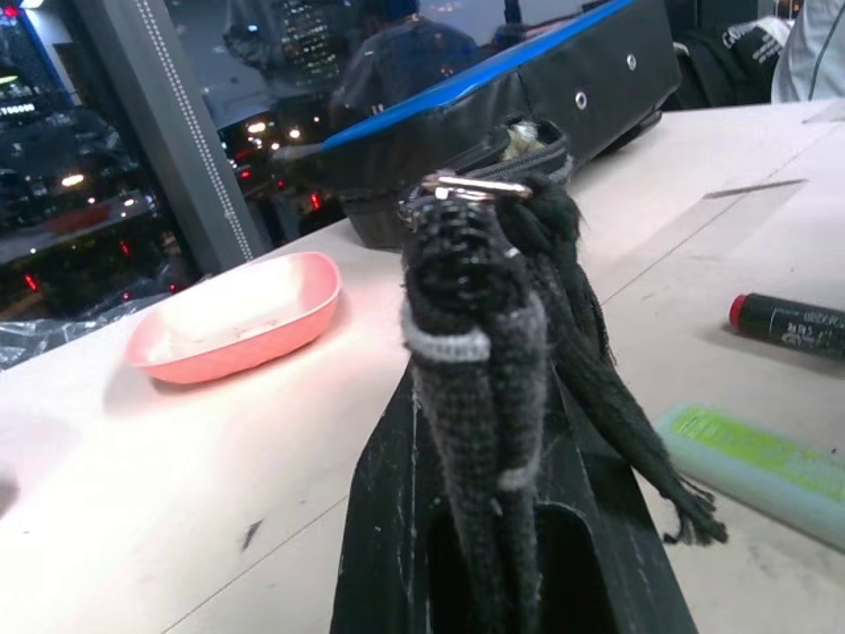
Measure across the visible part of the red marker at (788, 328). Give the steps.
True size ≈ 2.0 cm
Endpoints: (784, 347), (794, 302)
Apparent size = √((794 − 784)² + (347 − 302)²) = 46 px
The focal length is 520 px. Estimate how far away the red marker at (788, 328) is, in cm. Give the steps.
Distance from the camera = focal length × true size / apparent size = 520 × 2.0 / 46 = 22.6 cm
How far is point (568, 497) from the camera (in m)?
0.06
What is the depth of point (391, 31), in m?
1.03
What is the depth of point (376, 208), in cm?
46.7
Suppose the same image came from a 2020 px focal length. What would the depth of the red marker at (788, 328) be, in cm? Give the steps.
Distance from the camera = focal length × true size / apparent size = 2020 × 2.0 / 46 = 87.8 cm
